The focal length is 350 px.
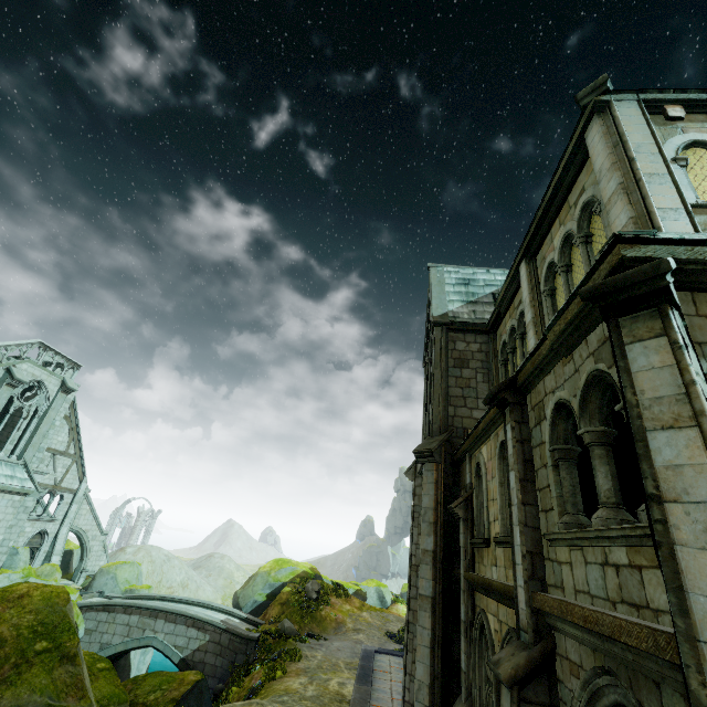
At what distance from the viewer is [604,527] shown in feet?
12.6

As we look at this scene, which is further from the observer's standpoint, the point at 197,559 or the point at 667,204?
the point at 197,559

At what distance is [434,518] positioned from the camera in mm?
11492

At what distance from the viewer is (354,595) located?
30703mm

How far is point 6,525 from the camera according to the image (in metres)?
19.2

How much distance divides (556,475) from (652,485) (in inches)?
104

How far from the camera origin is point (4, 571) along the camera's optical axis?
1962 centimetres

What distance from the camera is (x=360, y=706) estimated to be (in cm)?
1280

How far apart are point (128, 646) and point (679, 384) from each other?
1115 inches

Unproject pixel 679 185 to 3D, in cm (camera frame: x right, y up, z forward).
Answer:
(539, 278, 583)

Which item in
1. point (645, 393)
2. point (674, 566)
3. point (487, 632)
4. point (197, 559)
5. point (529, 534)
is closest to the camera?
point (674, 566)

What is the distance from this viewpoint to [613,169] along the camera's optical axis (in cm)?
648

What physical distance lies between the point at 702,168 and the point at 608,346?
15.2 meters

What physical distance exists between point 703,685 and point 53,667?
41.1ft

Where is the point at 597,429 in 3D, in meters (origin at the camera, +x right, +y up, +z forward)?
(3.12, -0.97, 4.52)

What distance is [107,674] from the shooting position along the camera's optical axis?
34.9 feet

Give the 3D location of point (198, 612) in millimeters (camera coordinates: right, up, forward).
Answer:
(-9159, -15286, 20859)

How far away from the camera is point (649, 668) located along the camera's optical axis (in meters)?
3.08

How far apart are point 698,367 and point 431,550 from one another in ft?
32.7

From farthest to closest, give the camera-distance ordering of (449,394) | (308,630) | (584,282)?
(308,630)
(449,394)
(584,282)

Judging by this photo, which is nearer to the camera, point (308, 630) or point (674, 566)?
point (674, 566)

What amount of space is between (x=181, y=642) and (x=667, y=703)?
984 inches

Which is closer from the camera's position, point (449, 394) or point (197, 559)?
point (449, 394)
